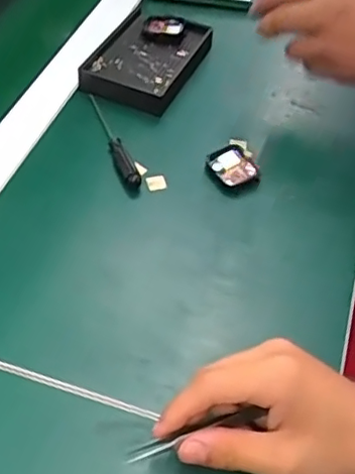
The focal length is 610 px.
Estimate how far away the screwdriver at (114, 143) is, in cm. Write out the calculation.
Opposite edges: (90, 93), (136, 192)
Real span parallel to the image plane ≈ 9.8 cm
Span in pixels = √((136 - 90)² + (192 - 93)²) = 109 px
Depth = focal length · real span / span in pixels = 610 · 9.8 / 109 = 54.8 cm
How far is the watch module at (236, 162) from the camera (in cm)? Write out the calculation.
Opposite edges: (222, 147), (242, 186)
Real span parallel to the image plane ≈ 3.9 cm
Span in pixels = √((242 - 222)² + (186 - 147)²) = 44 px
Depth = focal length · real span / span in pixels = 610 · 3.9 / 44 = 54.1 cm
